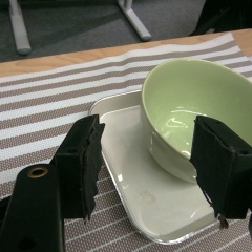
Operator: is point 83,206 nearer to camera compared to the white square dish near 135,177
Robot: Yes.
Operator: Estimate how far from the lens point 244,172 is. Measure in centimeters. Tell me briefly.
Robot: The camera is separated from point 244,172 by 6.6 cm.
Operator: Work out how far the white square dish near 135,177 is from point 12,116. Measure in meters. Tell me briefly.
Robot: The distance separating the white square dish near 135,177 and point 12,116 is roughly 0.139 m.
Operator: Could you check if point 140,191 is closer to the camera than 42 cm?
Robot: Yes.
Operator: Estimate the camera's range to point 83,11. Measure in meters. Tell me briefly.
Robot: Point 83,11 appears at a camera distance of 1.570 m.
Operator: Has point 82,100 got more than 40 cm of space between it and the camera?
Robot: No.
